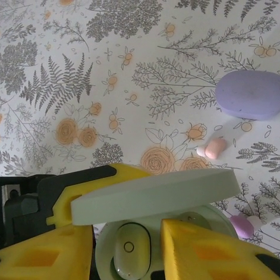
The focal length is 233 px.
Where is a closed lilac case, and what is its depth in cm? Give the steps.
Pixel: (252, 94)
Edge pixels: (251, 118), (253, 70)
Size in pixels = sqrt((253 - 251)^2 + (118 - 70)^2) = 48 px
Actual size: about 4.2 cm
Depth = focal length * actual size / size in pixels = 233 * 4.2 / 48 = 20.4 cm
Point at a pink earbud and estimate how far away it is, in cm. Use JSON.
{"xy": [216, 148], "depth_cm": 22.1}
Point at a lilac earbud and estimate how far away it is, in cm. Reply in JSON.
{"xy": [244, 226], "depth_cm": 19.8}
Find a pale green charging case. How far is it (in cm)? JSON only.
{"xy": [201, 211], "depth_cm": 9.4}
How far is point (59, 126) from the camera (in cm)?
34.6
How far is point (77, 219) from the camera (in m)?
0.079
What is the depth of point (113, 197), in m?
0.068
